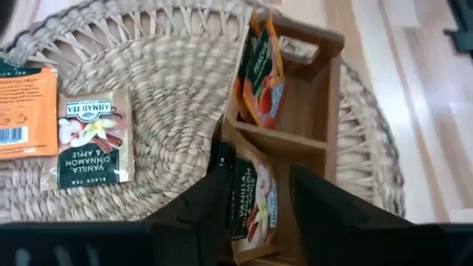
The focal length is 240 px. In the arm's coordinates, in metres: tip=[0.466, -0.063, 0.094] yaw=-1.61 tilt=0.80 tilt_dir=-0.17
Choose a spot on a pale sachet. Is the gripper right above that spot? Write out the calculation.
Pale sachet: pixel (254, 203)
Going straight down, the gripper lands at: (249, 190)
Gap right in the picture ~ 0.004 m
Gap up in the picture ~ -0.006 m
Picture right, in the arm's axes = (cos(yaw), sin(yaw)) = (cos(-1.61), sin(-1.61)) = (-0.039, -0.999)
Picture up, in the arm's axes = (-sin(yaw), cos(yaw)) = (0.999, -0.039)
Move = gap right * picture right + gap up * picture up = 0.004 * (-0.039, -0.999) + (-0.006) * (0.999, -0.039) = (-0.006, -0.004) m
Goal = tip + move = (0.466, -0.063) + (-0.006, -0.004) = (0.460, -0.067) m
Length of the move = sqrt((-0.006)**2 + (-0.004)**2) = 0.007 m
Lined up (within 0.02 m)? 0.007 < 0.02, so yes
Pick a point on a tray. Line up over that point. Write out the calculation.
Tray: pixel (318, 129)
Going straight down, the gripper lands at: (249, 190)
Gap right in the picture ~ 0.056 m
Gap up in the picture ~ 0.050 m
Picture right, in the arm's axes = (cos(yaw), sin(yaw)) = (cos(-1.61), sin(-1.61)) = (-0.039, -0.999)
Picture up, in the arm's axes = (-sin(yaw), cos(yaw)) = (0.999, -0.039)
Move = gap right * picture right + gap up * picture up = 0.056 * (-0.039, -0.999) + 0.050 * (0.999, -0.039) = (0.048, -0.058) m
Goal = tip + move = (0.466, -0.063) + (0.048, -0.058) = (0.514, -0.121) m
Length of the move = sqrt(0.048**2 + (-0.058)**2) = 0.075 m
Already lined up (within 0.02 m)? 0.075 >= 0.02, so no
